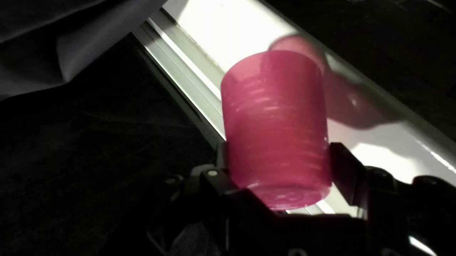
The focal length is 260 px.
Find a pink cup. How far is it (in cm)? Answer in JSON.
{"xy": [273, 98], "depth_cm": 14.5}
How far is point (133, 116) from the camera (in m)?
0.347
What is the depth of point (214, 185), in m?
0.111
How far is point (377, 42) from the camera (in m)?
0.244
